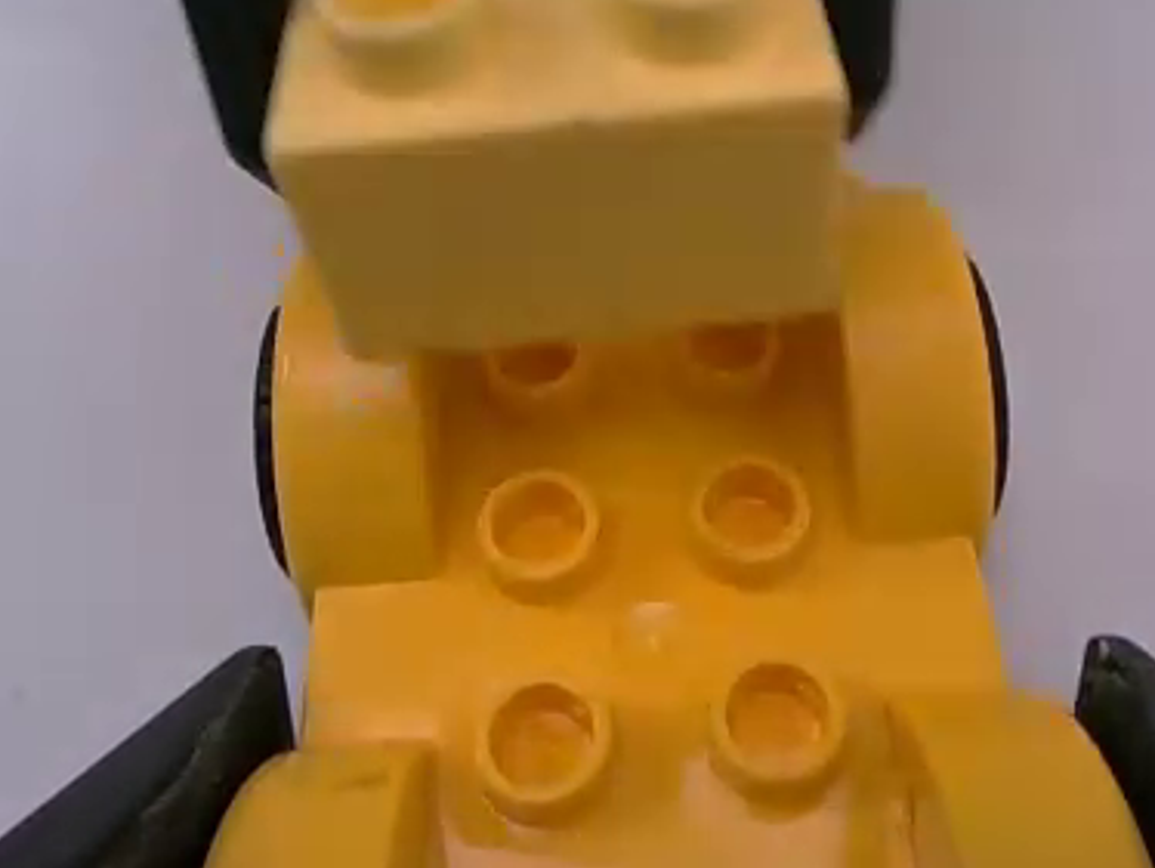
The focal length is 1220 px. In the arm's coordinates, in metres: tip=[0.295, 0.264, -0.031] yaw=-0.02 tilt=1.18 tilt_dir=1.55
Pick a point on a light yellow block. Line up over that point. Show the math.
Light yellow block: pixel (560, 103)
Spot straight below the gripper: (692, 715)
Error right in the image ≈ -0.007 m
Error up in the image ≈ 0.016 m
Image right, in the arm's axes = (cos(yaw), sin(yaw)) = (cos(-0.02), sin(-0.02)) = (1.000, -0.020)
Image up, in the arm's axes = (-sin(yaw), cos(yaw)) = (0.020, 1.000)
Move = error right * image right + error up * image up = -0.007 * (1.000, -0.020) + 0.016 * (0.020, 1.000) = (-0.007, 0.016) m
Target = tip + move = (0.295, 0.264) + (-0.007, 0.016) = (0.288, 0.280) m
Length of the move = sqrt((-0.007)^2 + 0.016^2) = 0.017 m
Already lined up (within 0.02 m)? 0.017 < 0.02, so yes
